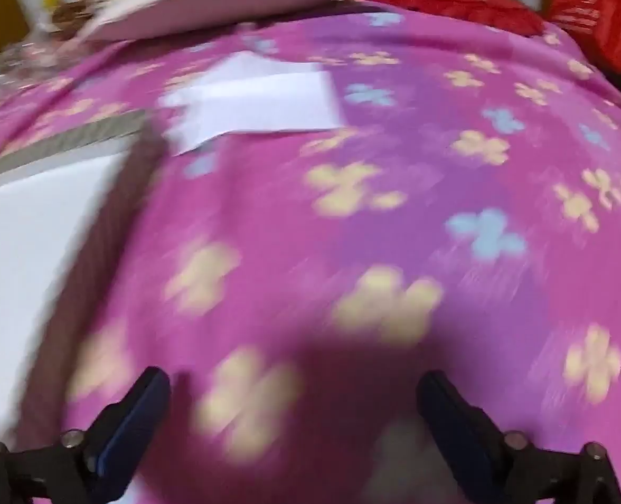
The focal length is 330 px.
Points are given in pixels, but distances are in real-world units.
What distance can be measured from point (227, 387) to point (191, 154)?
0.15m

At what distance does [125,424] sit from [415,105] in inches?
10.41

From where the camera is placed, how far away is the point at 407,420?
0.11 metres

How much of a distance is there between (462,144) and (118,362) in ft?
0.81

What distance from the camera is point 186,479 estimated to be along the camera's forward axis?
100mm

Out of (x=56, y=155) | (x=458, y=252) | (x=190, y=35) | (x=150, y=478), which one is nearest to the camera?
(x=150, y=478)

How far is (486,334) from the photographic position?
0.13 m

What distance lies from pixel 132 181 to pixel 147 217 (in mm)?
29

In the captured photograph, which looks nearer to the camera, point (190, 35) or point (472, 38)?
point (472, 38)

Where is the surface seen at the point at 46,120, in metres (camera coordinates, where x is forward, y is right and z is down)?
(0.338, -0.391, -0.214)

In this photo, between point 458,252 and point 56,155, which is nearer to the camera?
point 458,252

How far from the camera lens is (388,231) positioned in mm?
161

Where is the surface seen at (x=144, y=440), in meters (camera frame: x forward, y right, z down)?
(0.077, -0.051, 0.057)

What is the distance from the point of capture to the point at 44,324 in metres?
0.11

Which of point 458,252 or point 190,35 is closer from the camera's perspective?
point 458,252

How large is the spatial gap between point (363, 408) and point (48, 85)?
31.82 inches

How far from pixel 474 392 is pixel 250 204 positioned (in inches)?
5.83

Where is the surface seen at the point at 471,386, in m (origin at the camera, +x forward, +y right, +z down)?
(0.115, 0.069, 0.055)

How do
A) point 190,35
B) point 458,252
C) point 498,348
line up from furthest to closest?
1. point 190,35
2. point 458,252
3. point 498,348

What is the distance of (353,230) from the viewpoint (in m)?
0.16

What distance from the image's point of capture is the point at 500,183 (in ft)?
0.58

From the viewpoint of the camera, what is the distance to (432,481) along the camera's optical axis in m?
0.10

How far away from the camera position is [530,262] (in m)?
0.14
